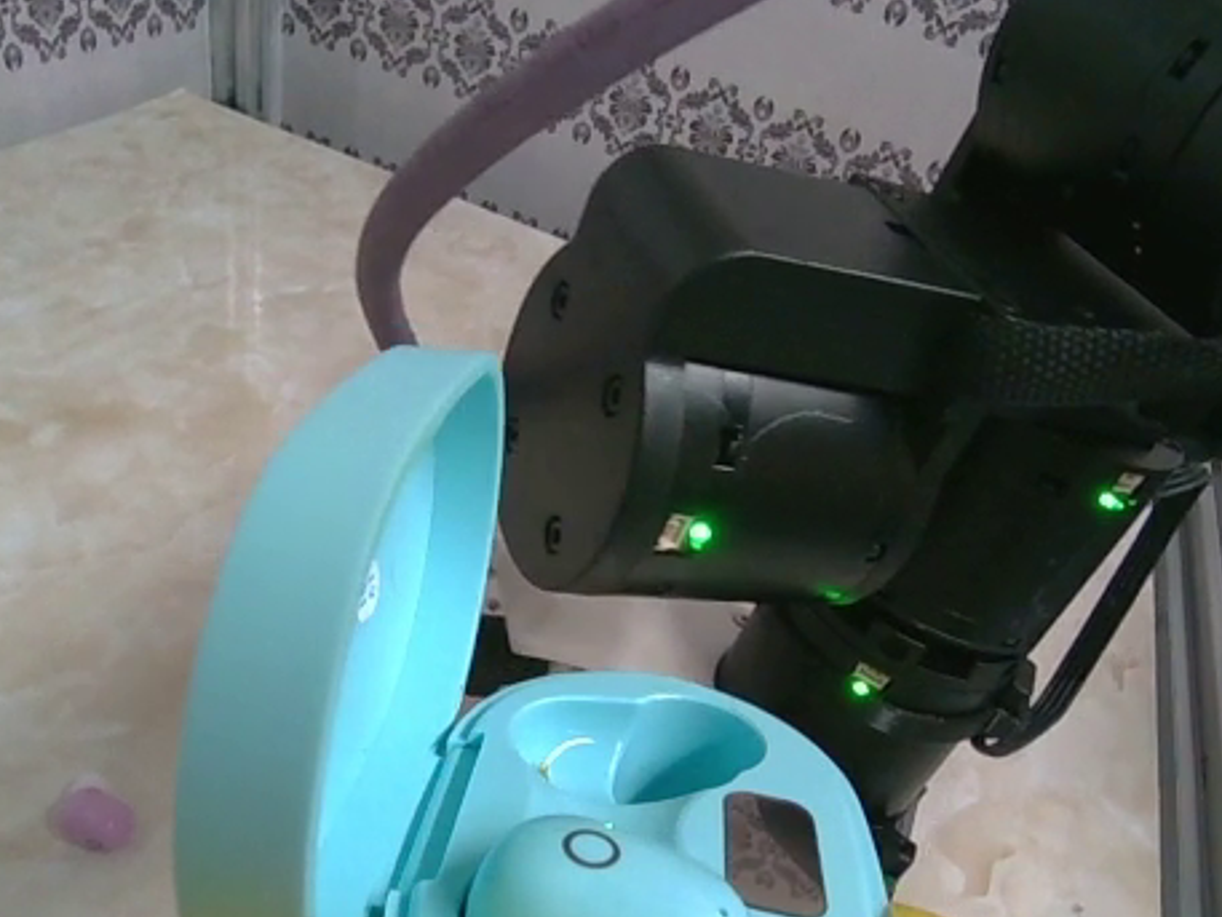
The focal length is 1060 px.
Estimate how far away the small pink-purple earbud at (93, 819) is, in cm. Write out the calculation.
Real span ~ 2.5 cm
Opposite edges: (61, 797), (129, 844)
Apparent span = sqrt((129 - 61)**2 + (844 - 797)**2) = 83 px
Distance = focal length * real span / apparent span = 1060 * 2.5 / 83 = 31.9 cm
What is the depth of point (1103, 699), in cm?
47.3
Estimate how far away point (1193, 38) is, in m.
0.154
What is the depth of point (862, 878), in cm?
8.8
